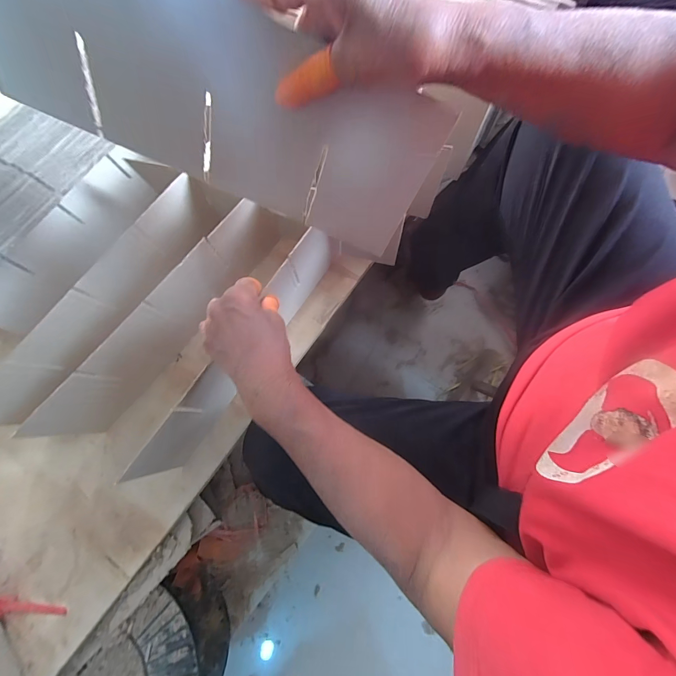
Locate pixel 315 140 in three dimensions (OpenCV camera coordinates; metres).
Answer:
(-0.019, -0.164, 0.269)

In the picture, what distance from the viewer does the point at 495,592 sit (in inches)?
7.34

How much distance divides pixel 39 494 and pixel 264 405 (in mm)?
391

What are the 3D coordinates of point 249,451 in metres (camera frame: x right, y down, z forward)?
(-0.091, 0.117, 0.334)

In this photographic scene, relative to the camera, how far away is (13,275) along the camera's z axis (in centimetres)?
44.3

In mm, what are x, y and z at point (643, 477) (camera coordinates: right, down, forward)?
(151, 69, 160)

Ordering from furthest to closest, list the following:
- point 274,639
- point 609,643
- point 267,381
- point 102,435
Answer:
point 274,639
point 102,435
point 267,381
point 609,643

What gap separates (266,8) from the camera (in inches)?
8.22

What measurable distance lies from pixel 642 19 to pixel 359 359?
2.185 ft

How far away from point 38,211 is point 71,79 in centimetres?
21.3

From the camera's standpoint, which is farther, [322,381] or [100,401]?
[322,381]

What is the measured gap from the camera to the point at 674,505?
142mm

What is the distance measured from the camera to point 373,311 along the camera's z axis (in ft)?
2.76

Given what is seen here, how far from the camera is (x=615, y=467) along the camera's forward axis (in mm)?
175

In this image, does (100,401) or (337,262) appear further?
(337,262)

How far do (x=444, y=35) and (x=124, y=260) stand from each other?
0.39 metres

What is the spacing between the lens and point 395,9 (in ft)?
0.62

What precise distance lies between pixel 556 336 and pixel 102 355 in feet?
1.58

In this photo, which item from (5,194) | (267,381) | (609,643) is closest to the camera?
(609,643)

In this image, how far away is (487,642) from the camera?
0.17 metres

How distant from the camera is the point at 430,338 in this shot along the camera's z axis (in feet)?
2.71

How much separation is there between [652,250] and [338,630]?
85.9 cm

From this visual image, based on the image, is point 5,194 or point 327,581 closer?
point 5,194
